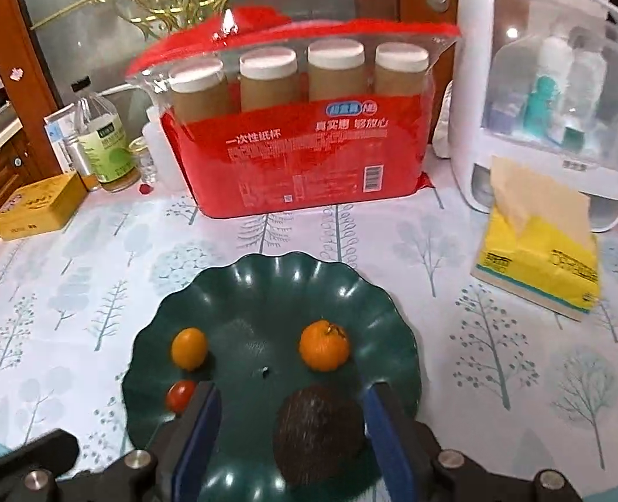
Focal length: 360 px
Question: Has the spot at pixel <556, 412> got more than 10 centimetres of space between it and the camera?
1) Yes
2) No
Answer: 1

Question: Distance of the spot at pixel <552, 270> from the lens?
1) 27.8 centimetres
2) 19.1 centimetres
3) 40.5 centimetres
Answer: 1

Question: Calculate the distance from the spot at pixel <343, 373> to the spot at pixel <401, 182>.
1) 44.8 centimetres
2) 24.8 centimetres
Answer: 2

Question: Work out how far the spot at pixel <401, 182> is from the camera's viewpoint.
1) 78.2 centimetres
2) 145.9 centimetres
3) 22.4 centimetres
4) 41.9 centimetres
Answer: 4

